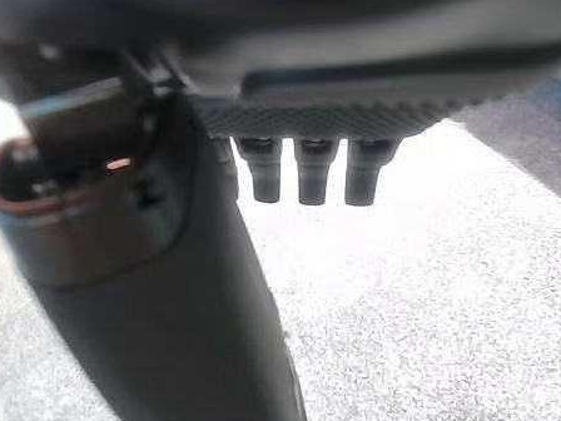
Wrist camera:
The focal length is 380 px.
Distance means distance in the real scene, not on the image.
- Distance, pixel 142,385 to pixel 535,340? Reply in plain English.
- distance from pixel 142,385 to pixel 535,340 is roughly 0.490 m
- What's the depth to pixel 461,370? Reply in plain English.
- In this image, the depth of pixel 461,370 is roughly 0.424 m.
- Pick the nearer of pixel 50,312 and pixel 535,340. Reply in plain English.
- Between pixel 50,312 and pixel 535,340, the one closer to the camera is pixel 50,312.
- Estimate how far from the lens pixel 529,313 is. Reply in plain English.
- The distance between the camera and pixel 529,313 comes out to 0.439 m.
- How far from pixel 461,370 is pixel 188,219? Reply in plain English.
- A straight line from pixel 188,219 to pixel 461,370 would be 0.463 m long.
- What's the distance to pixel 188,219 from the camera position? Reply in plain English.
- Pixel 188,219 sits 0.063 m from the camera.
- Estimate the distance between the camera and pixel 142,385. Reply in plain English.
- The z-distance from the camera to pixel 142,385 is 0.070 m.
- Kindly provide the distance between pixel 229,331 and pixel 529,313. Reply in plain English.
- The actual distance between pixel 229,331 and pixel 529,313 is close to 0.488 m.
